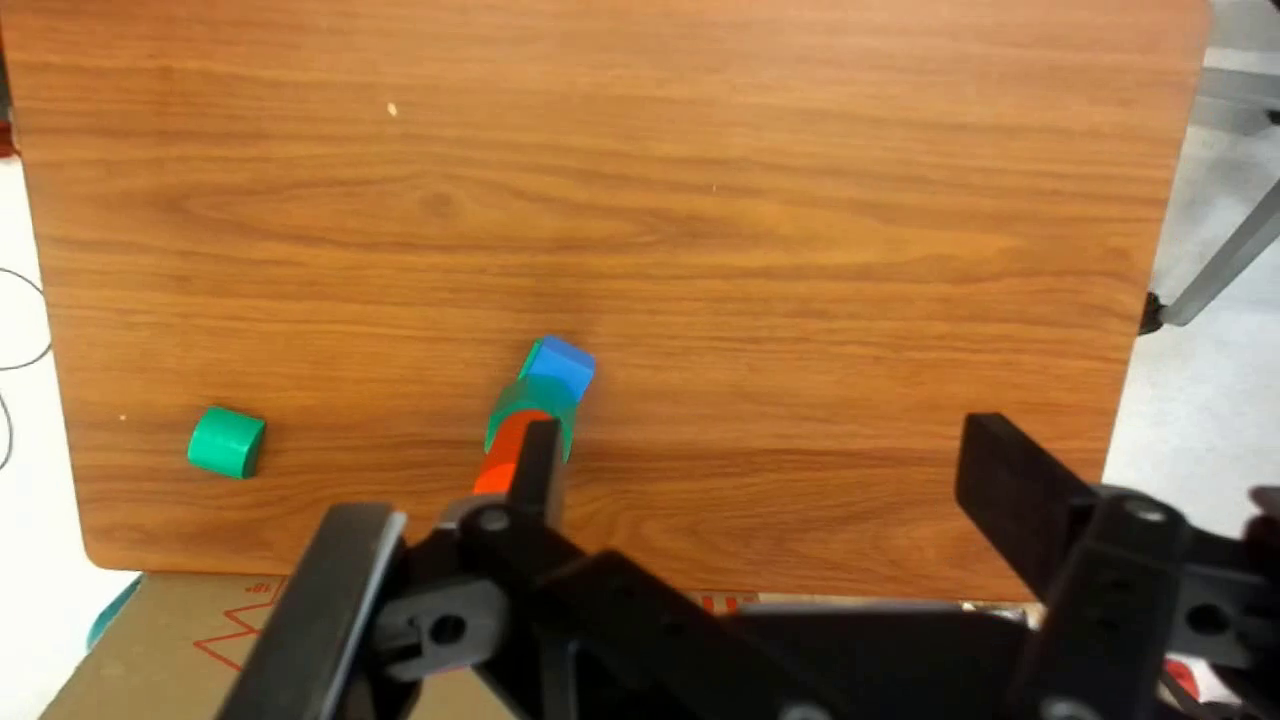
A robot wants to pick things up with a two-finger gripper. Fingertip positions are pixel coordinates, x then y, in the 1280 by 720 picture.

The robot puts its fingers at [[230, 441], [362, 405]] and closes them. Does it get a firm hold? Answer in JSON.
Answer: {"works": false, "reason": "finger_hits_object"}

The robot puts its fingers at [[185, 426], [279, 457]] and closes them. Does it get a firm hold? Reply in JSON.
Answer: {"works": true}

